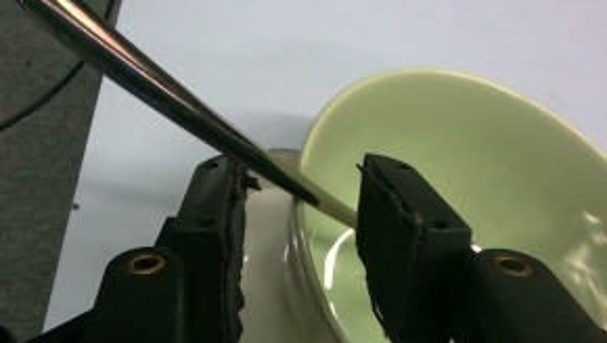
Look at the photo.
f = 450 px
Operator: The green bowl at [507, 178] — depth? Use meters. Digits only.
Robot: 0.178
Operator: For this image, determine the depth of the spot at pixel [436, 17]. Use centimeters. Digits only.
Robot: 29.5
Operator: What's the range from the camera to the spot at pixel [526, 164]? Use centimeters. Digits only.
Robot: 17.3
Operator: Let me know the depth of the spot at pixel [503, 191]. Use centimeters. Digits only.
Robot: 18.1
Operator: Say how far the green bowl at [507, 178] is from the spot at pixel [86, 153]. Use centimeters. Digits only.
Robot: 16.3
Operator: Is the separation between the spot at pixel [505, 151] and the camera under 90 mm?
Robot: no
